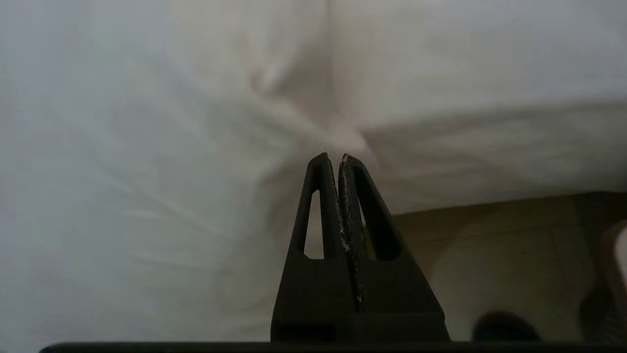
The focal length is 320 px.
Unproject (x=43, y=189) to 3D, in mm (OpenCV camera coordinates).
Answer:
(-153, 8, 175)

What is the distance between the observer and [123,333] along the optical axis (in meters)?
0.20

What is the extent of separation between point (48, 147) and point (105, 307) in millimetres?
102

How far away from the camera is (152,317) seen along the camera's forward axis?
0.20 metres

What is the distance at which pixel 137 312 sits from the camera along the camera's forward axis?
0.20 metres

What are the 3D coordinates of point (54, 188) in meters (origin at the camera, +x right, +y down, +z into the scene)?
(-0.148, 0.007, 0.177)

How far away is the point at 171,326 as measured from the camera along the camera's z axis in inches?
7.83

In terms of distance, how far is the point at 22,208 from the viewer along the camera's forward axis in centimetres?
17.7

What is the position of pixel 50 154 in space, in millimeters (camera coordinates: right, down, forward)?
(-145, -11, 171)

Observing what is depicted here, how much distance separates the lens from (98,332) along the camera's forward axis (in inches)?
8.16

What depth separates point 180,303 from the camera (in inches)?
7.73

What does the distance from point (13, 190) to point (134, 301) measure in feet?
0.30

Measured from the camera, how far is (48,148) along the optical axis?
17.0 cm

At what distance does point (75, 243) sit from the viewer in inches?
7.30

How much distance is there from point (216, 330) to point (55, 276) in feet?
0.34
